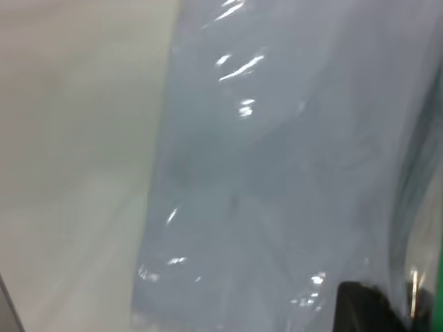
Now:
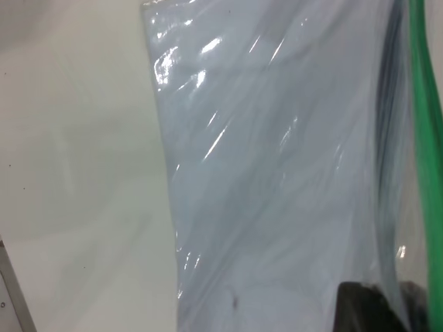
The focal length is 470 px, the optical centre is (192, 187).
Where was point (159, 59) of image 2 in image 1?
out of view
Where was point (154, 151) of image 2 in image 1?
[143, 101]
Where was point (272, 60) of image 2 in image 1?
out of view
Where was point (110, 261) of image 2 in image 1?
[96, 230]
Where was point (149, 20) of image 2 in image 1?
out of view
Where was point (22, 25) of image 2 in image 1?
out of view
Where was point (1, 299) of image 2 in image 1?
out of view
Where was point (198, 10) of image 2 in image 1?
out of view
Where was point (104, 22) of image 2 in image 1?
out of view
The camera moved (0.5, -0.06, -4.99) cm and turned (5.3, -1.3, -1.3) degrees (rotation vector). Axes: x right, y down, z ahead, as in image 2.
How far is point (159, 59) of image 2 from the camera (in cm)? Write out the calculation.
Same point in image 1: out of view, so can't triangulate
Depth by eye ≈ 36.4 cm
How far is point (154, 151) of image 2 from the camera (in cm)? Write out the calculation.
Same point in image 1: (143, 101)
Lens distortion: small
Without the rotation = (143, 101) rotated by (-5.3, 1.3, 1.3) degrees = (156, 144)
Shift in y = 144 − 151 = -7 px, too small to triangulate
Depth by eye ≈ 35.2 cm
